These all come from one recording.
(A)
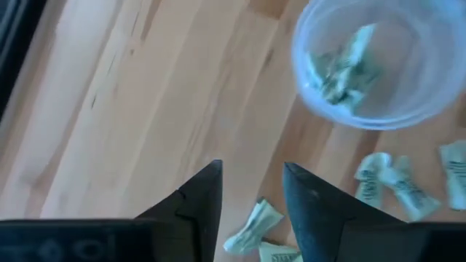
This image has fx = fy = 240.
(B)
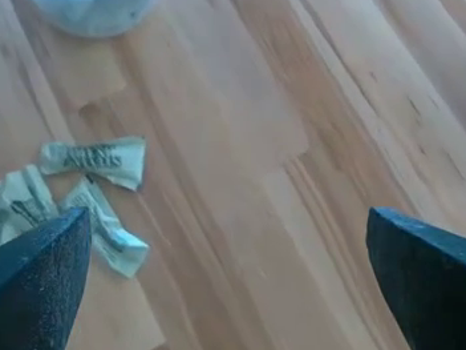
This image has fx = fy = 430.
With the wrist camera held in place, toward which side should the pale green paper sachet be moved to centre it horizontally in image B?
right
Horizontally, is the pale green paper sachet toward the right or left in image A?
right
